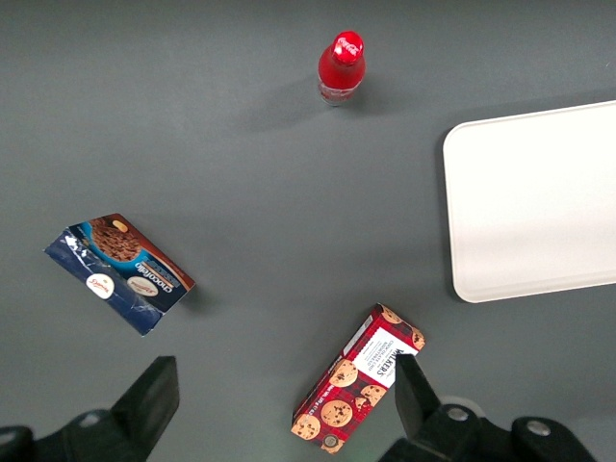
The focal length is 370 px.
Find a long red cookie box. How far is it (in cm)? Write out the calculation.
Location: (359, 381)
Edges: (311, 440), (403, 320)
Apparent size = √((403 - 311)² + (440 - 320)²) = 151 px
Real size ≈ 23.5 cm
Distance from the camera = focal length × real size / apparent size = 370 × 23.5 / 151 = 57.6 cm
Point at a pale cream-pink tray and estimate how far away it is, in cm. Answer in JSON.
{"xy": [539, 203], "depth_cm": 53.1}
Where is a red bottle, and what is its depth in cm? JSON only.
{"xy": [342, 68], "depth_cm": 34.9}
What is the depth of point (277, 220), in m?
0.534
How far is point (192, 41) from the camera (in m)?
0.483
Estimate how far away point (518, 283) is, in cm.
55.7
